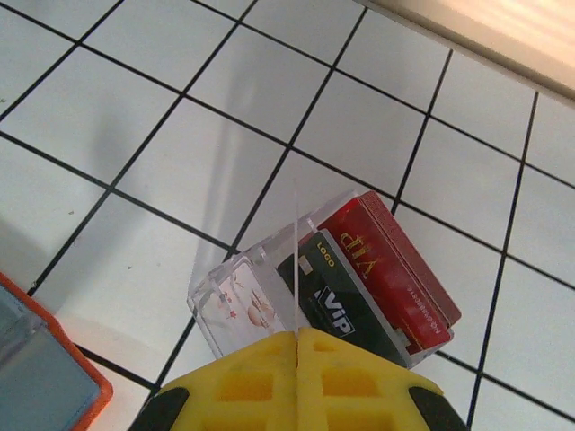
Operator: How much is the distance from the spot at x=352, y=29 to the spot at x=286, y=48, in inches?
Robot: 3.1 in.
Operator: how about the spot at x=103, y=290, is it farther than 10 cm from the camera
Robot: Yes.
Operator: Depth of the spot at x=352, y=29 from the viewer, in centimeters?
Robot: 35.6 cm.
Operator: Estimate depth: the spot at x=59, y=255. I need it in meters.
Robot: 0.235 m.
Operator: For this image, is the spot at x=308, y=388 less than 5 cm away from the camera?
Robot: No.
